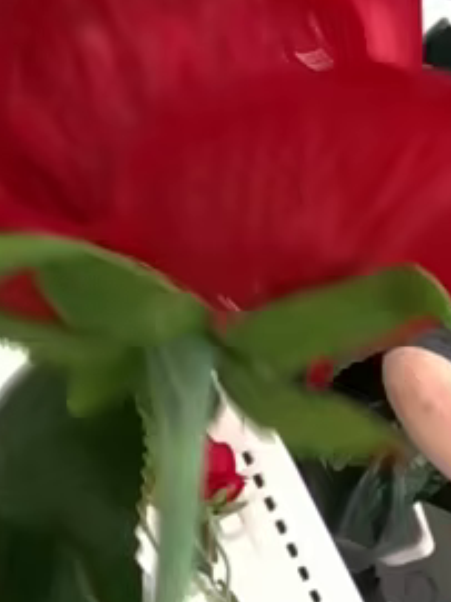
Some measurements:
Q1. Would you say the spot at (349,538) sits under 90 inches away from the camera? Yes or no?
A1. Yes

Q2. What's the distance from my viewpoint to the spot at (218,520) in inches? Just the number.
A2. 33.0

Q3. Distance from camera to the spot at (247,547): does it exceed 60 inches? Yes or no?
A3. No

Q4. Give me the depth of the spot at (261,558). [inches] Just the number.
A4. 32.4

